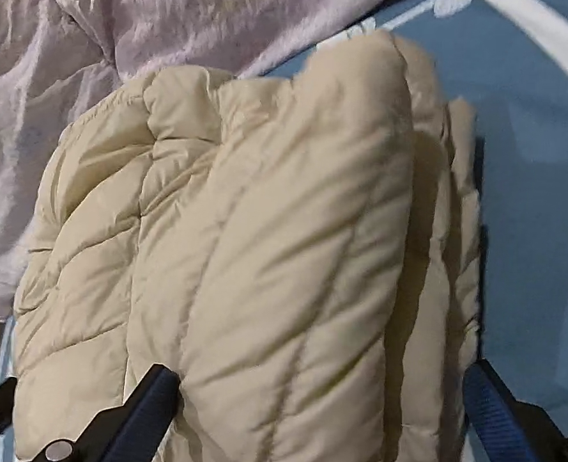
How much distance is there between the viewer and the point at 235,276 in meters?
0.10

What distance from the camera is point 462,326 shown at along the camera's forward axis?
0.12 meters

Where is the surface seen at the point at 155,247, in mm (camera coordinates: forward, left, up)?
(132, 45, -5)

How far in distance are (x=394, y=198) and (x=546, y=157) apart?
0.09 meters

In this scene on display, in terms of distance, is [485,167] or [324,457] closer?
[324,457]

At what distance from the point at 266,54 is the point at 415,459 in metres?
0.33

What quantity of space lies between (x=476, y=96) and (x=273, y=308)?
15.4cm

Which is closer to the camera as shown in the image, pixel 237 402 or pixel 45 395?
pixel 237 402

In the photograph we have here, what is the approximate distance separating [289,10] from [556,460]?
338 mm

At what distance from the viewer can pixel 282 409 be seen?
8.4 centimetres

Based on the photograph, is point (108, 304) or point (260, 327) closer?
point (260, 327)

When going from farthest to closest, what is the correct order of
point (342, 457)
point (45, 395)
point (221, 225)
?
1. point (45, 395)
2. point (221, 225)
3. point (342, 457)

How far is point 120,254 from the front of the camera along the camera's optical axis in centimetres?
14.5

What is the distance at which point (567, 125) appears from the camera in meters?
0.13

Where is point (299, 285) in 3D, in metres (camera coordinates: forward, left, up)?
(0.090, -0.003, -0.012)

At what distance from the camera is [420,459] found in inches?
3.44

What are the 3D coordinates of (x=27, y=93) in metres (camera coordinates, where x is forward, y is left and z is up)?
(0.382, 0.313, 0.170)

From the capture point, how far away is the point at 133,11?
0.32 meters

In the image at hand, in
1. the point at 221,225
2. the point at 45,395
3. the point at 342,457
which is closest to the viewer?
the point at 342,457

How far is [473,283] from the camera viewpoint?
122mm

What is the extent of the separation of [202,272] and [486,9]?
0.23 metres

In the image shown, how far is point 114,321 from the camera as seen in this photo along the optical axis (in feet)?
0.44

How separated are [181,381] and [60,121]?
44.7 cm
